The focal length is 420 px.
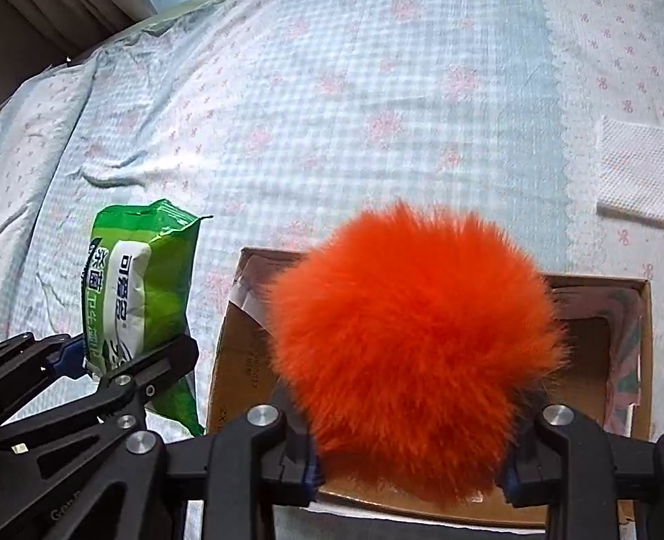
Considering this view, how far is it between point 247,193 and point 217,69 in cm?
27.4

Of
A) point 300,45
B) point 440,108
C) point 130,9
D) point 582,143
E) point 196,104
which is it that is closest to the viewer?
point 582,143

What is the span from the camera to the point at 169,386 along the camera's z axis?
0.164 m

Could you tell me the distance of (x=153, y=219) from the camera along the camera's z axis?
0.170 m

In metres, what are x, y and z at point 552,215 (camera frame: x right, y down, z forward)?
(0.204, -0.049, 0.343)

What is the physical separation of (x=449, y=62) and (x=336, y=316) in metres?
0.453

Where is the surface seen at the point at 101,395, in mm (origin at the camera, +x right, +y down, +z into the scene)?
(-89, 48, 134)

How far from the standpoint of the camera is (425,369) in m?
0.075

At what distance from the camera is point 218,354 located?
1.054 feet

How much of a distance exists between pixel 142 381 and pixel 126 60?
0.897 m

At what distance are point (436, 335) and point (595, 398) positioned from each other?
0.299 m

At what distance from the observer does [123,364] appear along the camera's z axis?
0.511ft

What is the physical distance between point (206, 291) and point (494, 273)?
43.5 cm

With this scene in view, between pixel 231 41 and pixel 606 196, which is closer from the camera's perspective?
pixel 606 196

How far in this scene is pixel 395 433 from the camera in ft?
0.242

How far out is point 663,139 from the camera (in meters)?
0.301

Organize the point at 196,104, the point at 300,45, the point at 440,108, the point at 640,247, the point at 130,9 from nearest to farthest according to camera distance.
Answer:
1. the point at 640,247
2. the point at 440,108
3. the point at 300,45
4. the point at 196,104
5. the point at 130,9

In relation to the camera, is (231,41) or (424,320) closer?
(424,320)

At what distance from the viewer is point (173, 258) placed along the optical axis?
0.551ft

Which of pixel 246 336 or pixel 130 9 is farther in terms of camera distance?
pixel 130 9

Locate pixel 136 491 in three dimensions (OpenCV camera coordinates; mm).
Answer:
(-37, 40, 61)

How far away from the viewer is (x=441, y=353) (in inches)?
2.96
